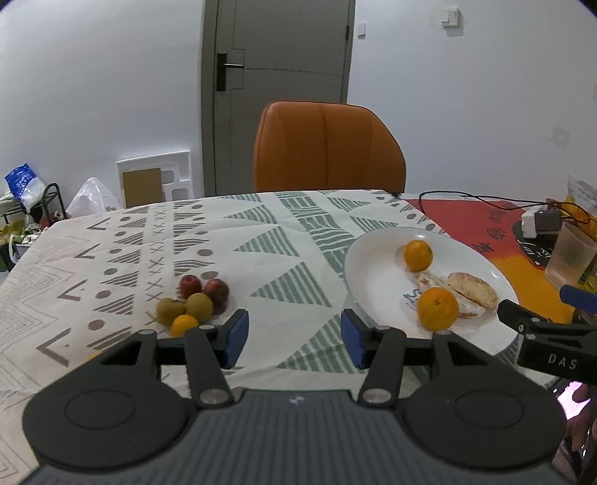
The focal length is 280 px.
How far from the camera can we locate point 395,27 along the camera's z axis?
98.0 centimetres

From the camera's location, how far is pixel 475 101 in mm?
728

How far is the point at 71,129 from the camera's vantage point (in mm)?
1133

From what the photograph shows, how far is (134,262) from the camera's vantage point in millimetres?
304

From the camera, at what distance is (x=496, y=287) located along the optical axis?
26.3 cm

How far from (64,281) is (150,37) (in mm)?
1533

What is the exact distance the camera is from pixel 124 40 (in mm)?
984

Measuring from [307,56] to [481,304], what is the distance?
5.426 feet

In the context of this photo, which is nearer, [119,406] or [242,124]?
[119,406]

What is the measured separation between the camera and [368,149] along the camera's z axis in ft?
2.579

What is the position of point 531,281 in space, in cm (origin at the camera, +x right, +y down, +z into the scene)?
(38.8, 5.2, 33.2)

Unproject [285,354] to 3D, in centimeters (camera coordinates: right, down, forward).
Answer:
(-0.9, 8.8, 21.9)

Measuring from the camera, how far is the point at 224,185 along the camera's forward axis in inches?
65.45

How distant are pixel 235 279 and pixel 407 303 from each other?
0.186m

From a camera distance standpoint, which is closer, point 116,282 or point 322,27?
point 116,282

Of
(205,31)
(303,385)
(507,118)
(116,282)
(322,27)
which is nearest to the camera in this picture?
(303,385)

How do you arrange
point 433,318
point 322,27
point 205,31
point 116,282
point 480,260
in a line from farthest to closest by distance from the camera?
point 322,27, point 205,31, point 480,260, point 116,282, point 433,318

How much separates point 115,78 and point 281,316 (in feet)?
5.460

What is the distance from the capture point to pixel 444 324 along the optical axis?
0.743 ft

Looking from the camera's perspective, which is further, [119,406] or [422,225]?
[422,225]

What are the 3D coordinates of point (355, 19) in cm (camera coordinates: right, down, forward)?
(36.9, -143.3, 126.3)

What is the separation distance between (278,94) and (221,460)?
5.617 ft

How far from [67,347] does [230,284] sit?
18.6cm
